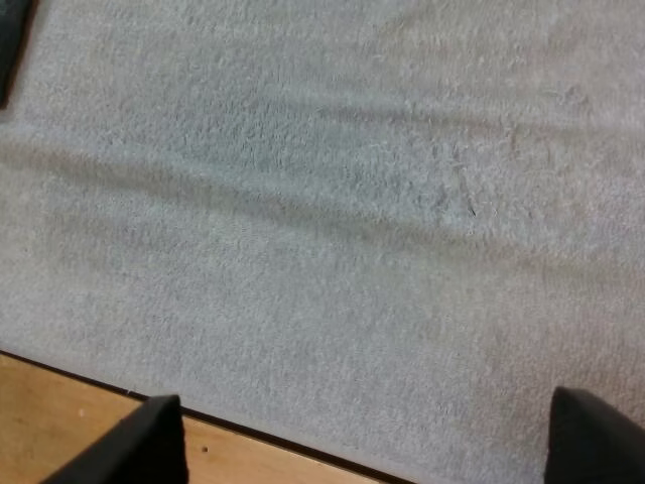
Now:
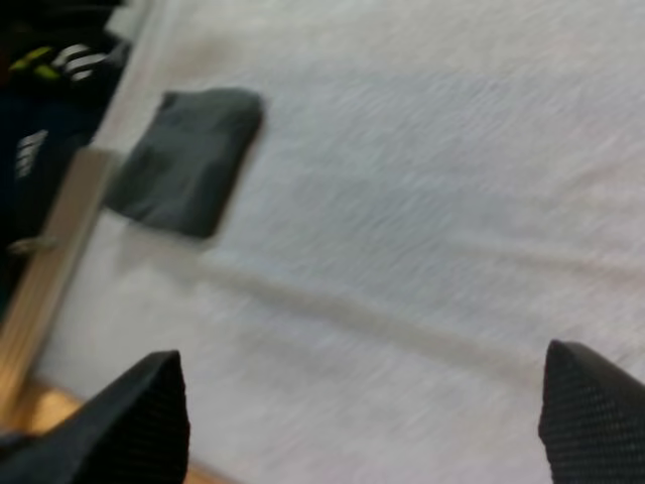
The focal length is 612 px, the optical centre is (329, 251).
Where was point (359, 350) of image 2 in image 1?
[182, 220]
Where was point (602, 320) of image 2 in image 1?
[418, 166]
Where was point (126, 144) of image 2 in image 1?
out of view
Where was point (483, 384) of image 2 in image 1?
[309, 241]
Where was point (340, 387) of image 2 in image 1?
[165, 261]
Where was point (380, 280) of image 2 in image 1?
[200, 145]
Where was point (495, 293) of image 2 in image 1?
[318, 149]
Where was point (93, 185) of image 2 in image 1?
out of view
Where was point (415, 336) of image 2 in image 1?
[240, 200]
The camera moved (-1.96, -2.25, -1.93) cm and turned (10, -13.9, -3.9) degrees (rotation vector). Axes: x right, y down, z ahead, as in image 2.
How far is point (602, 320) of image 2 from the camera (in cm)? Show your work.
Same point in image 1: (418, 166)
Lens distortion: small
With the camera's turn undone = (418, 166) rotated by (-10, 13.9, 3.9) degrees = (580, 284)
Disparity in y = 284 − 320 = -36 px
Pixels from centre = 284 − 251 = 33 px
Depth = (focal length × move down − pixels from centre × move ahead) ÷ disparity = (612 × (-2.25) − 33 × (-1.93)) ÷ (-36) = (-1377 − (-63.69)) ÷ (-36) = -1313.31 ÷ (-36) = 36.5 cm
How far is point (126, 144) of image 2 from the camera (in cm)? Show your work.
Same point in image 1: out of view, so can't triangulate
Depth ≈ 72.8 cm
